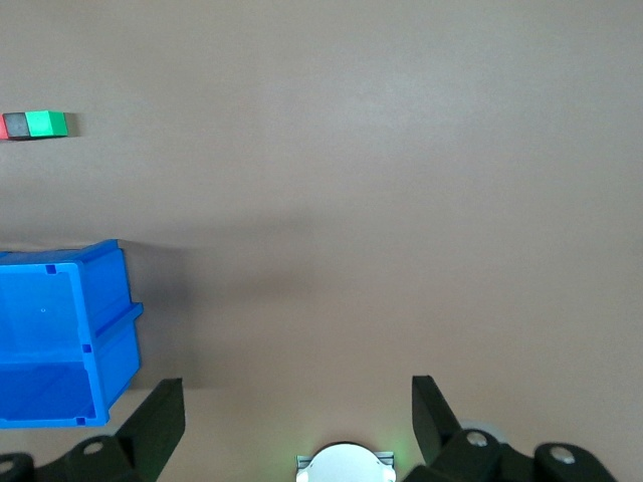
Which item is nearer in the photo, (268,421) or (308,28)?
(308,28)

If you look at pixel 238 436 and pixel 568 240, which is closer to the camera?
pixel 568 240

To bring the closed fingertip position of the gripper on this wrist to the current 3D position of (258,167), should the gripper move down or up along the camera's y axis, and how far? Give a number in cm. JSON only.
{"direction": "up", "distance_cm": 18.0}

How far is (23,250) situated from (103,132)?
0.255 m

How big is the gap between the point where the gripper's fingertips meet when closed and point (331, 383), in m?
0.572

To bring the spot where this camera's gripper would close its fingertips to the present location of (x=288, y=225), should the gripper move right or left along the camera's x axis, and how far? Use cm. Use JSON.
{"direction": "left", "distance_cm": 4.7}

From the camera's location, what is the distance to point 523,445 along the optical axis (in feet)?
2.361

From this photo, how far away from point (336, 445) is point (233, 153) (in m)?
0.561

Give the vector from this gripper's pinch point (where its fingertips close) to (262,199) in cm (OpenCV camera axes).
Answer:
(-8.8, -13.0, 46.7)

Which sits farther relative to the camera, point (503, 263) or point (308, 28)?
point (503, 263)

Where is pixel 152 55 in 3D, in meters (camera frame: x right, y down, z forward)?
(-0.261, -0.284, 0.586)

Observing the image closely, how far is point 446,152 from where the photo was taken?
0.607m

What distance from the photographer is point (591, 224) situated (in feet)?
2.052

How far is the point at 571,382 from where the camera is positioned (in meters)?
0.688

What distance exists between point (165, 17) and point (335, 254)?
1.455 ft

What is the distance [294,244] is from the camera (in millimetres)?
646

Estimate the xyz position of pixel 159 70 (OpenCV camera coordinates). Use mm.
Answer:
(-252, -263, 590)

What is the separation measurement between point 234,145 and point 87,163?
24.3 cm

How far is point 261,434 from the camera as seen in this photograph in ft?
2.395

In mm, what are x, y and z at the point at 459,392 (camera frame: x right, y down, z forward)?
(245, 270, 699)

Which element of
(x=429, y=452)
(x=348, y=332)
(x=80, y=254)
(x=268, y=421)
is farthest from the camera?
(x=268, y=421)

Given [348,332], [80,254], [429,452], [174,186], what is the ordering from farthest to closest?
[348,332]
[174,186]
[80,254]
[429,452]

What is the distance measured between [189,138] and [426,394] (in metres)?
0.582

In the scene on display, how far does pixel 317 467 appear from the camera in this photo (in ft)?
2.324

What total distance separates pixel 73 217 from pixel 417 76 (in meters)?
0.600

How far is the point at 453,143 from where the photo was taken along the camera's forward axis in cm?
60.4

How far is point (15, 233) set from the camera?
653mm
